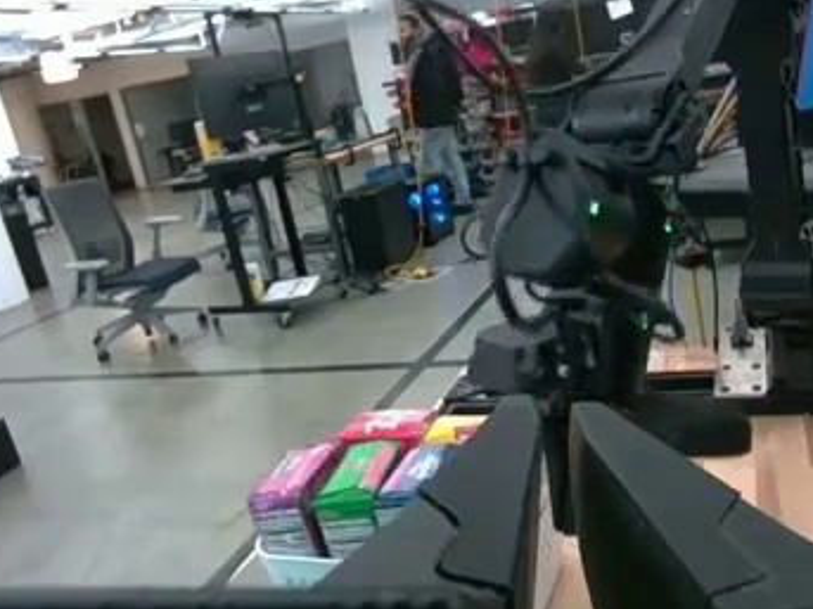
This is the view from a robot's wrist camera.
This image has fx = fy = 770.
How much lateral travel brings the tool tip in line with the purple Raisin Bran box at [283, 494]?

My estimate is 13.8 cm to the left.

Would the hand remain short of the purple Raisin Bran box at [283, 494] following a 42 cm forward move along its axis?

No

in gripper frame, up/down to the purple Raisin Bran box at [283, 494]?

22.9 cm down.

